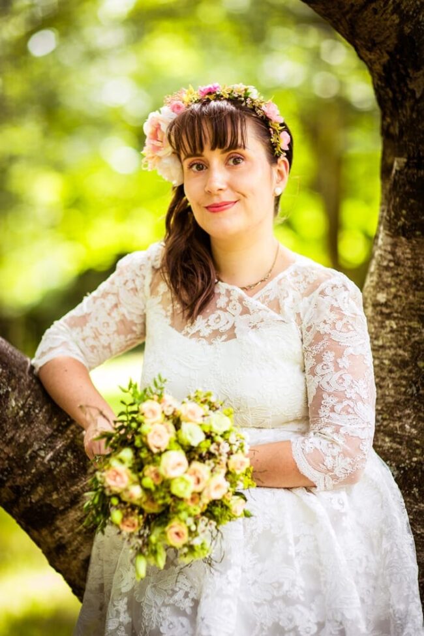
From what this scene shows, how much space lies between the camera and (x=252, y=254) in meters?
2.92

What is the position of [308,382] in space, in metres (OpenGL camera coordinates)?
(0.34, -0.23, -2.60)

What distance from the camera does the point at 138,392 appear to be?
212 cm

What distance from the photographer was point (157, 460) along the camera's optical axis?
1.99 metres

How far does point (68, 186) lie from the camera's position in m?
9.22

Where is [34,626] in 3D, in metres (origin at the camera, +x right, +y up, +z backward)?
(-1.07, -1.86, -4.37)

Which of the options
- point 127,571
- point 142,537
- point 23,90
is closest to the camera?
point 142,537

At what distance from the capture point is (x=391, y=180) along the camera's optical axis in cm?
313

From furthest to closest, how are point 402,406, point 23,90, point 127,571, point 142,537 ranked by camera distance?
point 23,90
point 402,406
point 127,571
point 142,537

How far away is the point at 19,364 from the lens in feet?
9.22

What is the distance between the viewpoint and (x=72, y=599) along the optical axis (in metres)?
5.03

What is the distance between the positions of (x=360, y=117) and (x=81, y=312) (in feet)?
19.9

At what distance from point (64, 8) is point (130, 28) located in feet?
2.45

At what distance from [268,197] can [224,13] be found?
5639 millimetres

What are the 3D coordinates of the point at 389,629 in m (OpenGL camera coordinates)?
(0.61, -1.07, -2.49)

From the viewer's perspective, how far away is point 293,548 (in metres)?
2.41

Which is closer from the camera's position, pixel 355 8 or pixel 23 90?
pixel 355 8

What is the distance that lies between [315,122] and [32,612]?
6.08 m

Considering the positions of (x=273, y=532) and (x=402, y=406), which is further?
(x=402, y=406)

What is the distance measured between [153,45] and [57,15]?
1.09 m

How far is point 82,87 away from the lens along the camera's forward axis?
8.19 meters

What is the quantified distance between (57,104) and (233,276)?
6085mm

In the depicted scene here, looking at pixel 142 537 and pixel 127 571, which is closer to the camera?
pixel 142 537
